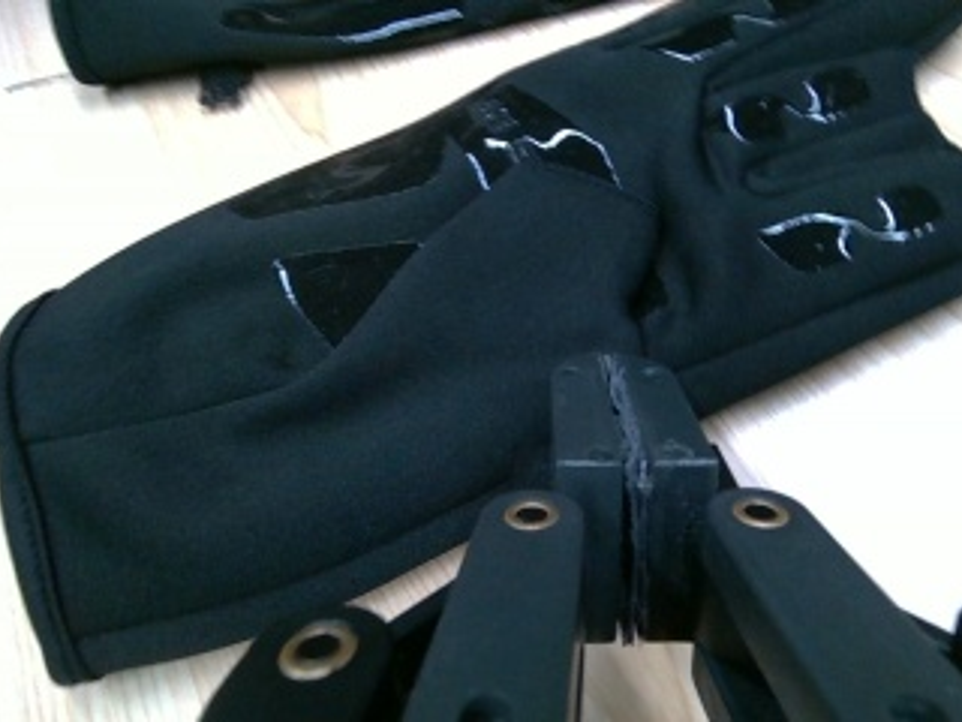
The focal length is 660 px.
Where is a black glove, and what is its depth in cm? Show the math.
Position in the image: (695, 200)
Endpoints: (6, 526), (921, 113)
Apparent span = √((921 - 6)² + (526 - 113)²) = 1004 px
True span ≈ 19.4 cm
Depth = focal length · true span / apparent span = 660 · 19.4 / 1004 = 12.8 cm
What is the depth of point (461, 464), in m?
0.10
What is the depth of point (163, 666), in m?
0.10
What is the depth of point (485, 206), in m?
0.14
